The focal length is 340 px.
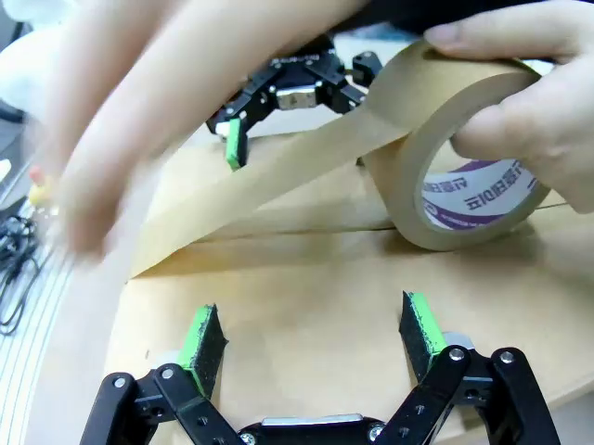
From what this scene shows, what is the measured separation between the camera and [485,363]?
0.088 metres

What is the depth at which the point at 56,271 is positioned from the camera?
52.4 cm

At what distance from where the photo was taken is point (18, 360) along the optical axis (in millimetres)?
393

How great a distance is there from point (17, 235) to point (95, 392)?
1.836ft

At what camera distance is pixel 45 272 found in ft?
1.717

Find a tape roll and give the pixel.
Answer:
(465, 175)

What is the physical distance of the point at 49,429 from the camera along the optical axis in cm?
20.6

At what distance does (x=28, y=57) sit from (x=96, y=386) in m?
0.457

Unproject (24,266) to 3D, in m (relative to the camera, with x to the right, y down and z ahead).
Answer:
(-0.560, 0.074, 0.531)

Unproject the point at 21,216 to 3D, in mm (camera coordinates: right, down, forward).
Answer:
(-690, -35, 647)

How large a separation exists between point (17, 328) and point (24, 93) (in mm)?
399

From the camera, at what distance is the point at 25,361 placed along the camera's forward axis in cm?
39.3

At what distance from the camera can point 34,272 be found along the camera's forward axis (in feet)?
1.679

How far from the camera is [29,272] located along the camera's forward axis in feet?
1.704
